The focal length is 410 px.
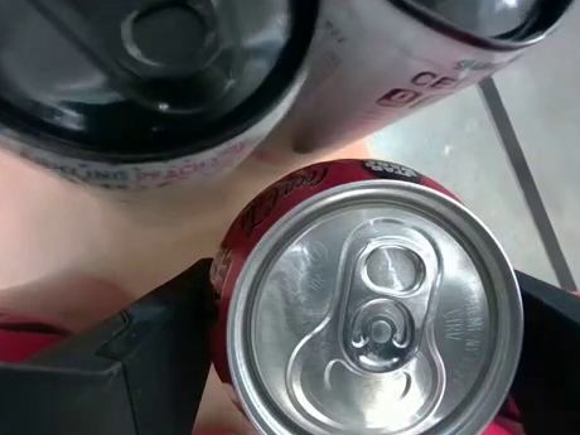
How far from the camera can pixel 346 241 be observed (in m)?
0.072

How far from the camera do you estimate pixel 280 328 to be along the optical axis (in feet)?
0.235

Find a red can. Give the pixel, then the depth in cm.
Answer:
(367,317), 7.2 cm

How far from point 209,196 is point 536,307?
0.160 meters

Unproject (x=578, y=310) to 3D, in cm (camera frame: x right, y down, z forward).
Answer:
(5.3, 1.7, 7.1)

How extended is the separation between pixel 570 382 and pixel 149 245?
17.5 centimetres

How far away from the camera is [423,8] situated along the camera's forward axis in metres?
0.064

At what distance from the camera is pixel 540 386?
7.6 centimetres

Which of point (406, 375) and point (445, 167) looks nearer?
point (406, 375)

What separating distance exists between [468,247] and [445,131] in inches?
58.48

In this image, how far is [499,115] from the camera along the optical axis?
1.491 metres

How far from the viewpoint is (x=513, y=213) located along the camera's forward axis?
1.474 m

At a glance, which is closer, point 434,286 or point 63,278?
point 434,286

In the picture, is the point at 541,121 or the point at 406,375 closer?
the point at 406,375

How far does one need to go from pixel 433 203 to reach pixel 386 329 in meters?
0.024

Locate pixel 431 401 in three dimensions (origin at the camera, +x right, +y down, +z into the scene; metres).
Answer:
(0.026, 0.033, 0.072)

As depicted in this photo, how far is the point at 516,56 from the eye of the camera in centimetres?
7.3

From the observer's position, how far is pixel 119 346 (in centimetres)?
6.5
